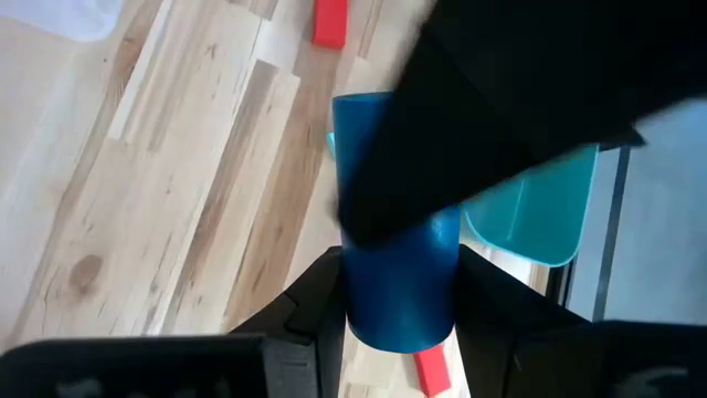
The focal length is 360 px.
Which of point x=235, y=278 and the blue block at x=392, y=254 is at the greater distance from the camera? point x=235, y=278
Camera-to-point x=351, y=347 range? 36 centimetres
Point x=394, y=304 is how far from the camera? 8 centimetres
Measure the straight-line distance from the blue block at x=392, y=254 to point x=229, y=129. 29 centimetres
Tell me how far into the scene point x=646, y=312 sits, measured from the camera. 184 centimetres
